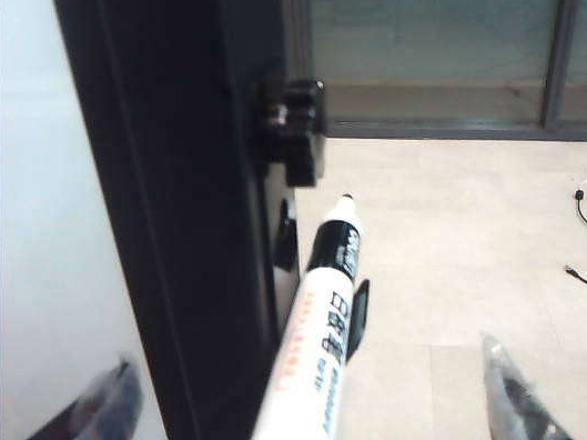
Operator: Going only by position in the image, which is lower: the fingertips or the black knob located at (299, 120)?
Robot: the fingertips
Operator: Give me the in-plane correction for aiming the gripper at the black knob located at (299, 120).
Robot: 0.1in left, 1.6in up
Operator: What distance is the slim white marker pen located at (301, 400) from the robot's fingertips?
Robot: 0.3in
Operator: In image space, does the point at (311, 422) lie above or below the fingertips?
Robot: below
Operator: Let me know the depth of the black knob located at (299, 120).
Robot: 3.8in
